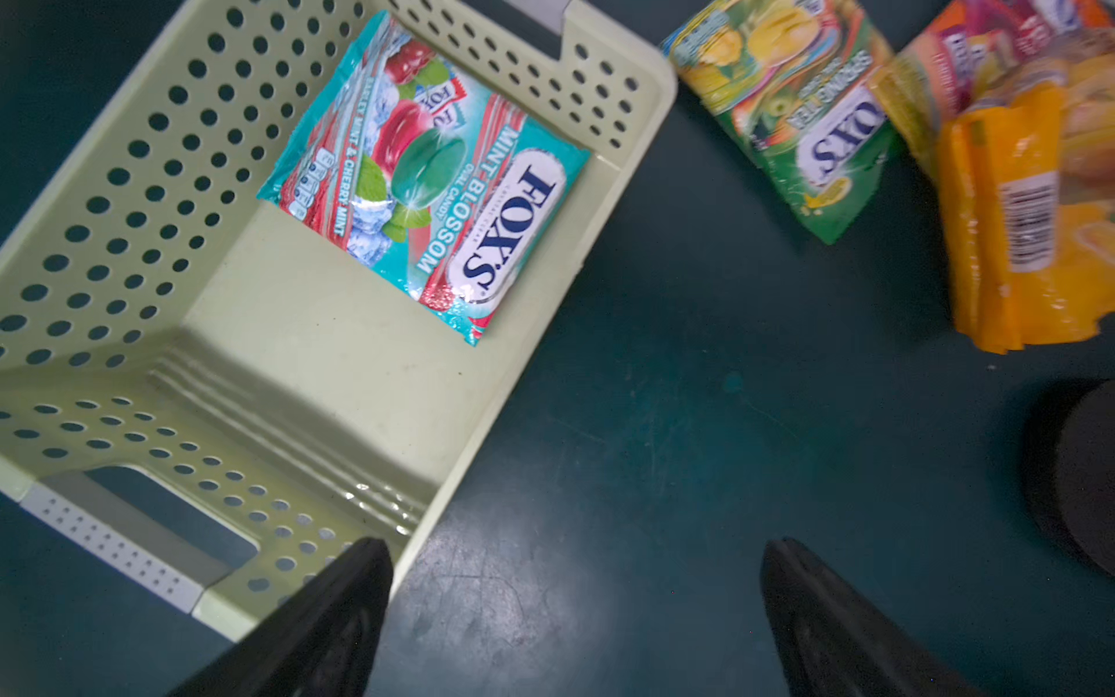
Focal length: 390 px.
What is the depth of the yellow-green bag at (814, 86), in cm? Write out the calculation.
True size ≈ 12.3 cm
Edge pixels: (740, 148), (880, 34)
Apparent size = √((880 − 740)² + (148 − 34)²) = 181 px
Depth = focal length × true size / apparent size = 390 × 12.3 / 181 = 26.5 cm
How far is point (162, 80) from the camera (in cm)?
17.8
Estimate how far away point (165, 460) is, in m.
0.200
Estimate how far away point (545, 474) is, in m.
0.250
